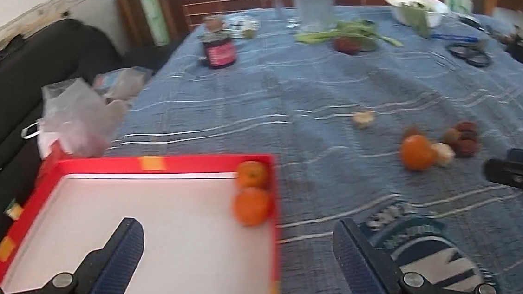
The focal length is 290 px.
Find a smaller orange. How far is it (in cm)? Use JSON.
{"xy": [252, 174], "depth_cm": 24.6}
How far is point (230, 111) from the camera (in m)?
0.376
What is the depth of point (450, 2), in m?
0.874
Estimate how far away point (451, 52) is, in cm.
39.7
